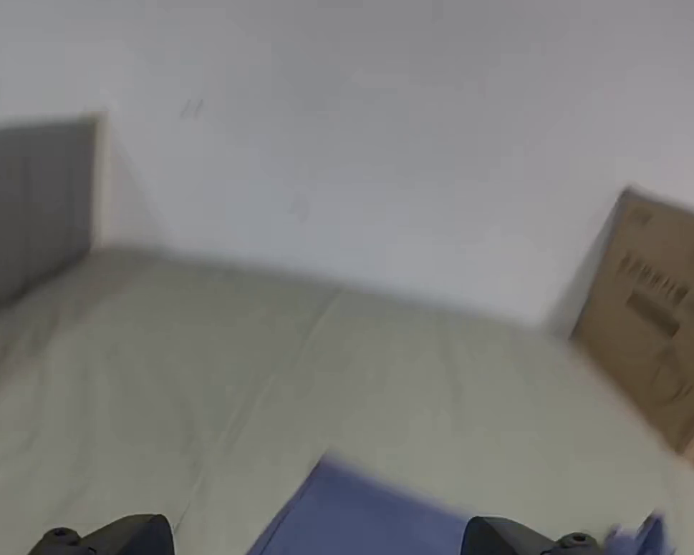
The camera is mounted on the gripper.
Of the point at (498, 287) and the point at (5, 164), the more remote from the camera is the point at (498, 287).
Of the point at (227, 398) and the point at (327, 539), the more remote from the camera is the point at (227, 398).
Of the point at (291, 267) and the point at (77, 453), the more remote from the camera is the point at (291, 267).
From the viewpoint of this photo, the point at (195, 413) is 0.506 metres away.
The straight-line distance between the point at (227, 398) and the point at (498, 287) is 0.890 metres.
